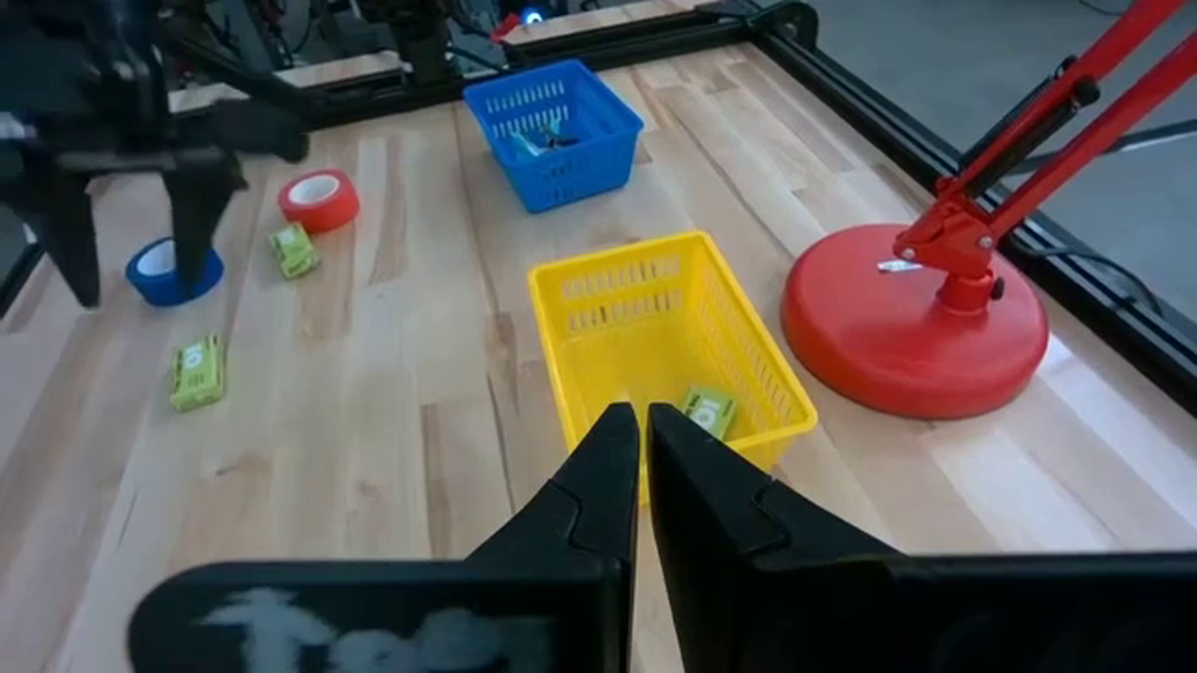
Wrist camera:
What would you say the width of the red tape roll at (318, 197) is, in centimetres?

5.7

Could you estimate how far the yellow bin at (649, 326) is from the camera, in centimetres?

38.9

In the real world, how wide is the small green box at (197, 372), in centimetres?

3.4

